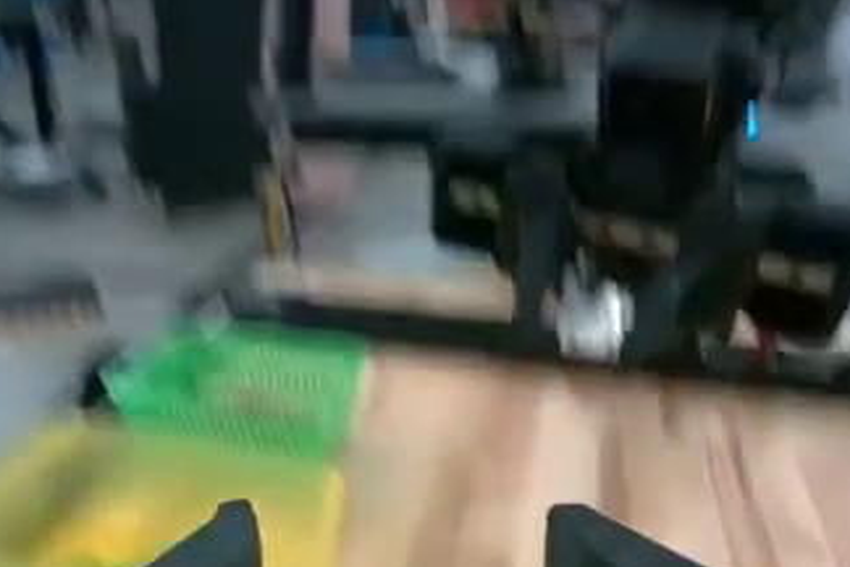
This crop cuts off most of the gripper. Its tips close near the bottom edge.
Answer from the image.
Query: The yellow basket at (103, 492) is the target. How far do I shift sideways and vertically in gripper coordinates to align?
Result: 0.147 metres to the left, 0.174 metres down
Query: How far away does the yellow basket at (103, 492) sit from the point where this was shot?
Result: 0.507 metres
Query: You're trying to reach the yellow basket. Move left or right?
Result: left
